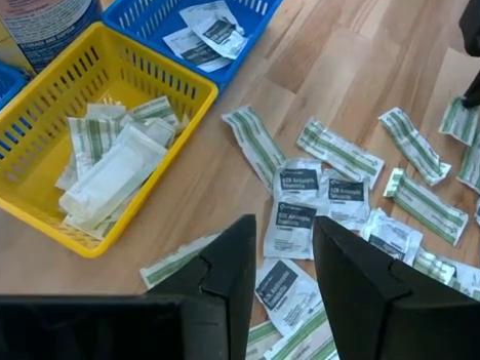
<question>is it lined up with the blue bin at <246, 12> within 5 cm or not</question>
<answer>nope</answer>
<question>wrist camera vertical offset from the tool axis to the yellow bin at <31, 129>
(Unit: centimetres) Leave out the unit. Count down as positive.</question>
<answer>-0.5</answer>
<question>how far forward along the gripper's pointing direction is the yellow bin at <31, 129> relative to the finger tips
(Unit: centimetres) Leave out the unit.</question>
<answer>14.6</answer>
